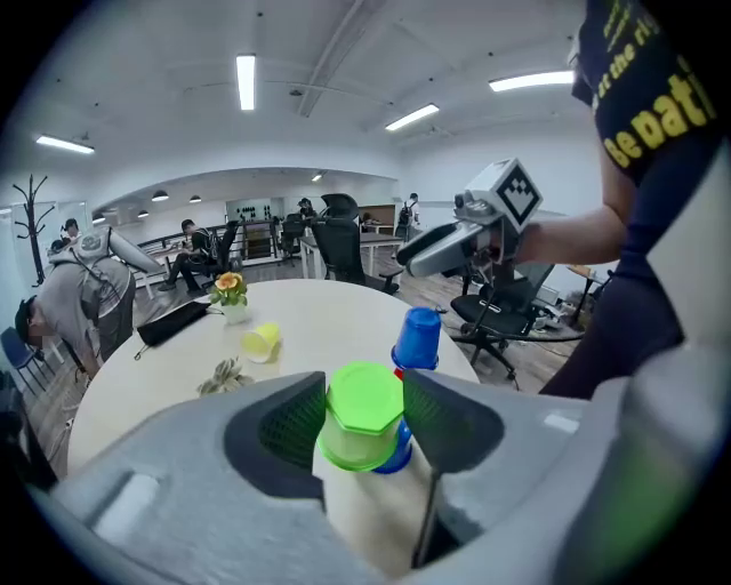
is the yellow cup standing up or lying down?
it's tipped over on its side on the table.
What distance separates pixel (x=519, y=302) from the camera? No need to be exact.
It's about 4 feet away.
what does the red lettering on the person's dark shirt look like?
the lettering is yellow, not red
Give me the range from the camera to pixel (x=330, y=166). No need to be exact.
Close to 12 feet.
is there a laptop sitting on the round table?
no, there isn't one
